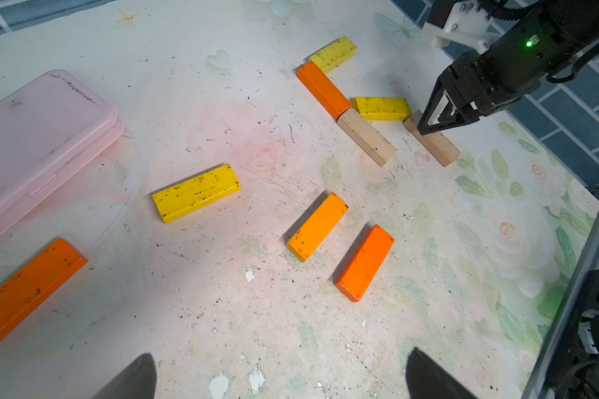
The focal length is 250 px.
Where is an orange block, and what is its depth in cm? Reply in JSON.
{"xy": [22, 290], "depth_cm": 21.6}
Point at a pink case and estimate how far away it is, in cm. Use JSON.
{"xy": [15, 153], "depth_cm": 23.5}
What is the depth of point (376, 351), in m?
0.275
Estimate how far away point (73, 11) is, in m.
0.337
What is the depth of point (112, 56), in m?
0.323
